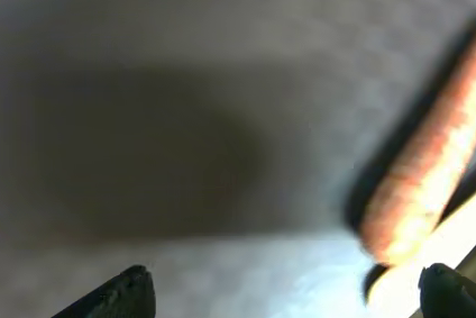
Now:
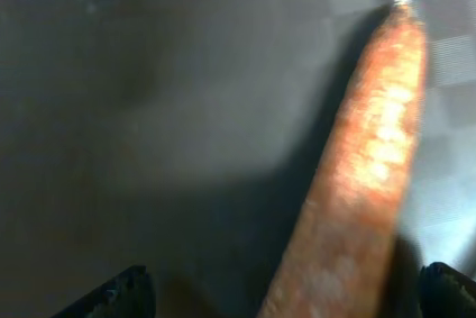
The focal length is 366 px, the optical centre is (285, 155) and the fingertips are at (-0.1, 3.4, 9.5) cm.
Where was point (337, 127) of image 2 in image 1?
[466, 62]
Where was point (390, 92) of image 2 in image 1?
out of view
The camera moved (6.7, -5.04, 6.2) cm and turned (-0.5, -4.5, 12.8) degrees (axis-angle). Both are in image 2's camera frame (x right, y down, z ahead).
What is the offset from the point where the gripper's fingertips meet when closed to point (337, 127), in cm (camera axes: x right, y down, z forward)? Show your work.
In image 1: (466, 62)
Lens distortion: small
Without the rotation = (466, 62) rotated by (0.5, 4.5, -12.8) degrees = (477, 12)
Shift in x = 477 - 337 = 140 px
Pixels from centre = 477 - 285 = 192 px
Depth = (focal length * move right - pixels from centre * move ahead) / shift = (366 * 6.7 - 192 * 6.2) / 140 = (2452.2 - 1190.4) / 140 = 1261.8 / 140 = 9.0 cm
Right of the camera = (x - centre x) * depth / focal length = (337 - 285) * 9.0 / 366 = 1.3 cm
Down from the camera = (y - centre y) * depth / focal length = (127 - 155) * 9.0 / 366 = -0.7 cm
Offset = (right, down, depth) - fingertips = (1.3, -0.7, 9.0) - (-0.1, 3.4, 9.5) = (1.4, -4.1, -0.5) cm
Would the fingertips close on that exact spot? no
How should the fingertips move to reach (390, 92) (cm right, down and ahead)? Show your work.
In image 1: out of view, so can't triangulate
Depth ~ 8.6 cm
Right of the camera = (x - centre x) * depth / focal length = (390 - 285) * 8.6 / 366 = 2.5 cm
Down from the camera = (y - centre y) * depth / focal length = (92 - 155) * 8.6 / 366 = -1.5 cm
Offset = (right, down, depth) - fingertips = (2.5, -1.5, 8.6) - (-0.1, 3.4, 9.5) = (2.6, -4.9, -0.9) cm
Would the fingertips close on that exact spot? no
